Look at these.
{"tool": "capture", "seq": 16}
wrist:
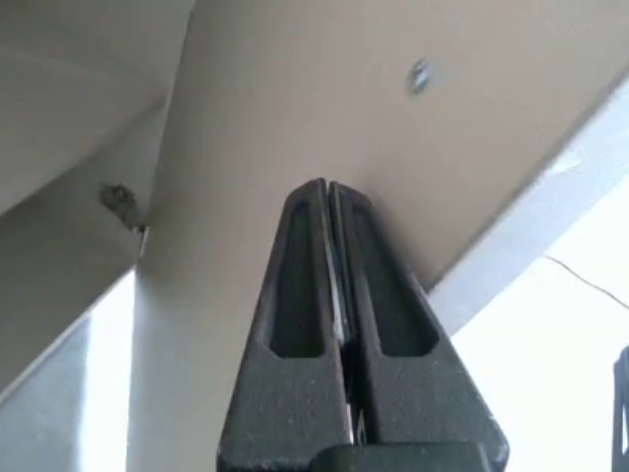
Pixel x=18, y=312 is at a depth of 47.2 centimeters.
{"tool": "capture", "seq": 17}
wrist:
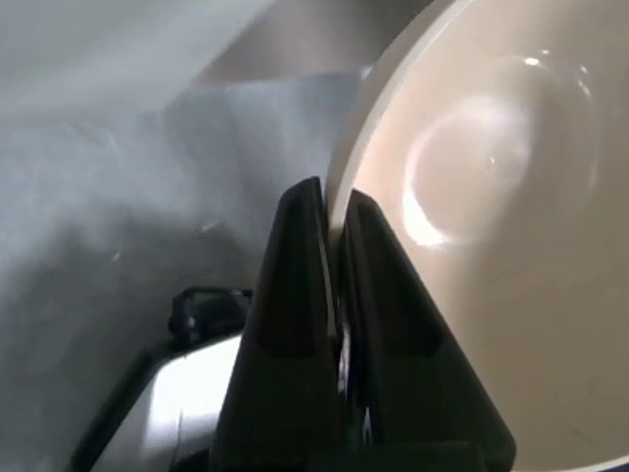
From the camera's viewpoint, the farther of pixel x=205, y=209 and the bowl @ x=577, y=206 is pixel x=205, y=209.
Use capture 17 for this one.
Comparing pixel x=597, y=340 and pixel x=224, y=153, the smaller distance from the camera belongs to pixel x=597, y=340.
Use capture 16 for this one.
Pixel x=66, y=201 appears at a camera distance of 54.6 centimeters.
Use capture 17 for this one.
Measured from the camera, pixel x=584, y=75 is 16.3 centimeters away.
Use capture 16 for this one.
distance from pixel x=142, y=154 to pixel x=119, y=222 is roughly 9.6 centimeters
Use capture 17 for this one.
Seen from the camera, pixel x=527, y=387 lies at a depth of 17.0 centimeters.
